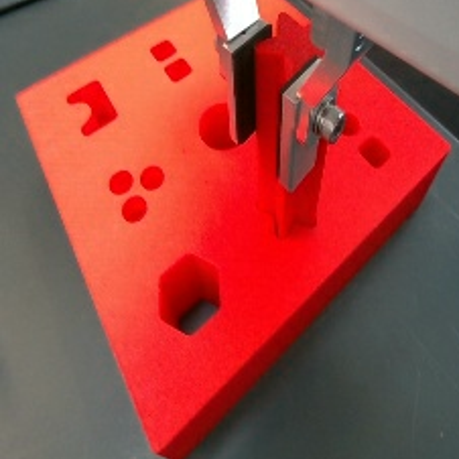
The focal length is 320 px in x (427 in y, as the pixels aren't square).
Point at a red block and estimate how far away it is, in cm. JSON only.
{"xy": [159, 212], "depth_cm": 19.3}
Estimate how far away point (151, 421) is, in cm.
14.4
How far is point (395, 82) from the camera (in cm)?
32.1
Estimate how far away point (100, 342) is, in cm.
20.9
